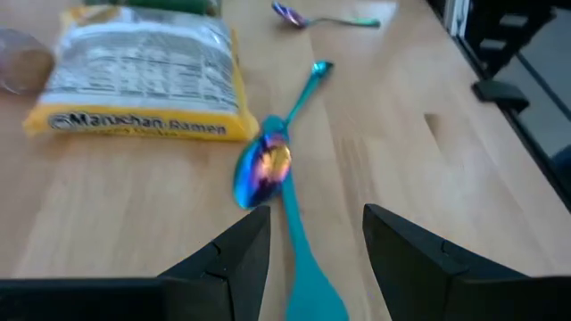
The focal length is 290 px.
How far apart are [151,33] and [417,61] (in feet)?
0.866

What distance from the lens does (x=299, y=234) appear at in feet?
0.590

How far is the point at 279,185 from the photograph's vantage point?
7.53 inches

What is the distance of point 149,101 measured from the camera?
18.3cm

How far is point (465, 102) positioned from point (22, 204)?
36.1cm

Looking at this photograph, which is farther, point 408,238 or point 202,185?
point 202,185

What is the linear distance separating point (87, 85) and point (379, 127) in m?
0.214

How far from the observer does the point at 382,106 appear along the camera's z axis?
0.861 feet

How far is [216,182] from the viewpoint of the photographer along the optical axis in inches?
7.62

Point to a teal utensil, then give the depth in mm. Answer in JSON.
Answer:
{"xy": [299, 241], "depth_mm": 178}

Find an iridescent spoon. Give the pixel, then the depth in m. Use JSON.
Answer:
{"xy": [263, 169], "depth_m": 0.182}

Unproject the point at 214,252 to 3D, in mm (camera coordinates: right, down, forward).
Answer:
(-17, 21, 69)

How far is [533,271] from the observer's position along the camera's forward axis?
19.3cm

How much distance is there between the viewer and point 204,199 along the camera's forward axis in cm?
18.6

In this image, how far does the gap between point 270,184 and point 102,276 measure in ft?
0.344

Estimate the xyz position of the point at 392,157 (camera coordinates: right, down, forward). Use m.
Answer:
(0.083, -0.005, 0.230)

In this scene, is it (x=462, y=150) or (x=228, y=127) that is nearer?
(x=228, y=127)

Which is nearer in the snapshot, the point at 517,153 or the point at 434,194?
the point at 434,194

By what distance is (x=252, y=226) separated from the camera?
0.279ft
